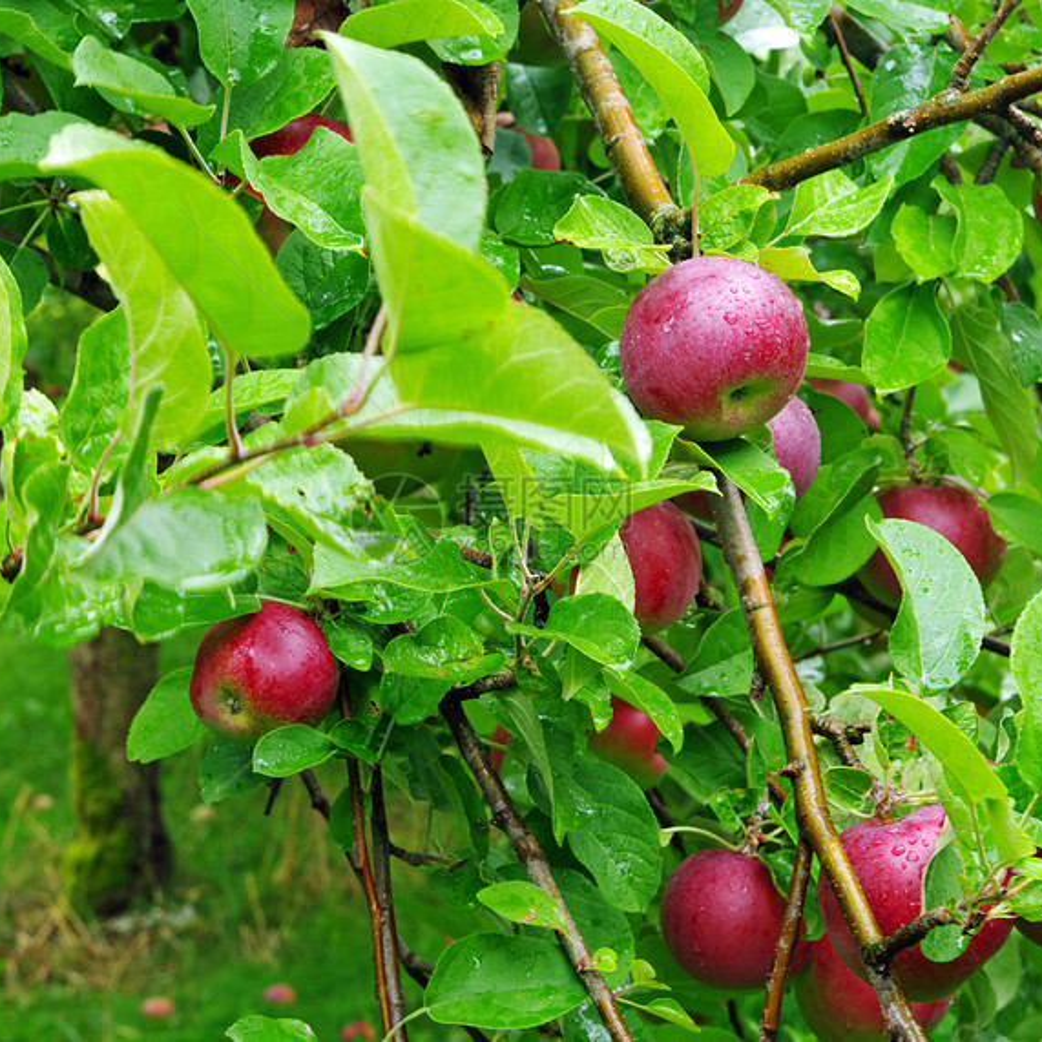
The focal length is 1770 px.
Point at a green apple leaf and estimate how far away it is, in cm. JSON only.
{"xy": [192, 238], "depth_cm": 47.9}
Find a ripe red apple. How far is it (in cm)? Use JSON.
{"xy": [904, 902], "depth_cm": 60.2}
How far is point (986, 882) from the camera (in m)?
0.563
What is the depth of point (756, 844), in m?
0.712
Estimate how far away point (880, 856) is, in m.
0.612
